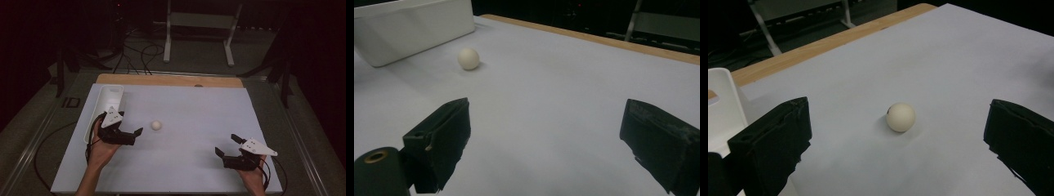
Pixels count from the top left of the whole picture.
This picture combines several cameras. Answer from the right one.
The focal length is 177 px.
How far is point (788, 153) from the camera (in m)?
0.07
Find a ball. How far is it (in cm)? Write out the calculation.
Pixel: (900, 117)
Endpoints: (890, 106), (911, 127)
Apparent size = √((911 - 890)² + (127 - 106)²) = 30 px
Real size ≈ 3.9 cm
Distance from the camera = focal length × real size / apparent size = 177 × 3.9 / 30 = 23.0 cm
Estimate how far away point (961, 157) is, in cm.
22.3
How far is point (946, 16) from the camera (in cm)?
51.6
